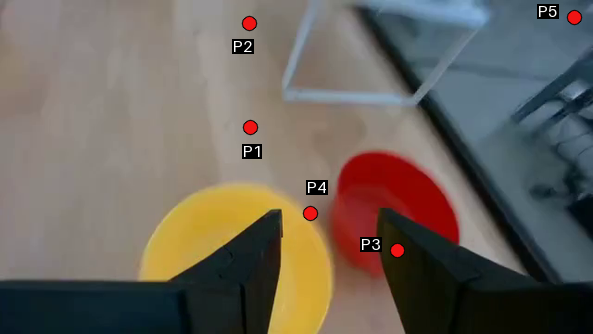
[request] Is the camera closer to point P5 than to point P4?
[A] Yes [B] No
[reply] B
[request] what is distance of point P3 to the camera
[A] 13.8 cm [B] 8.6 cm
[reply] B
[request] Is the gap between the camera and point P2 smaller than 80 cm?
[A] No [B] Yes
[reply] B
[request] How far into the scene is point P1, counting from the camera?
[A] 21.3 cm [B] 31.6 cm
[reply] B
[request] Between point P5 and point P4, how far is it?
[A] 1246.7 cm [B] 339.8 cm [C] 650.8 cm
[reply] C
